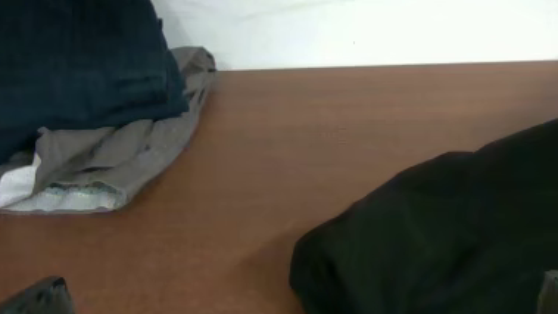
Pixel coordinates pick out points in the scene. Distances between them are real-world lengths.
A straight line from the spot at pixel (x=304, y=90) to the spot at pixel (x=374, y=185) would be 19.4 centimeters long.
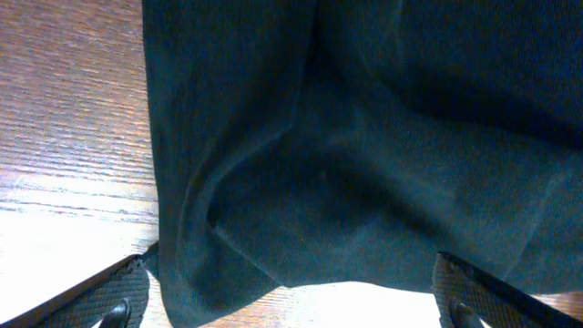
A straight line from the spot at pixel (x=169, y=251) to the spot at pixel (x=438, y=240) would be 13.4 centimeters long.
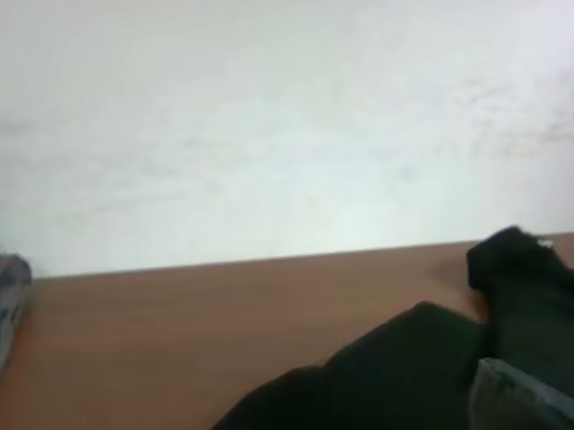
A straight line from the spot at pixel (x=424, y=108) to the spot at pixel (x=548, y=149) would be 19.1 centimeters long.
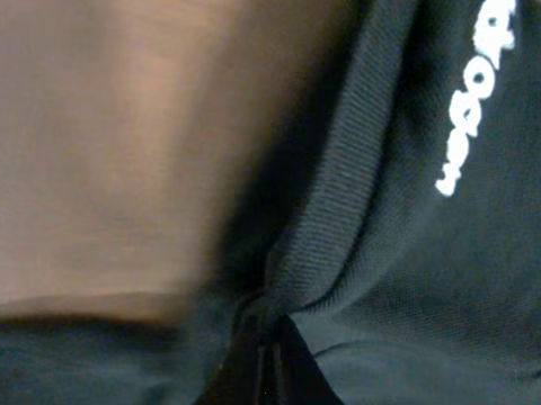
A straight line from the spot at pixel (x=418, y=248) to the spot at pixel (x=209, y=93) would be 10.1 centimeters long.
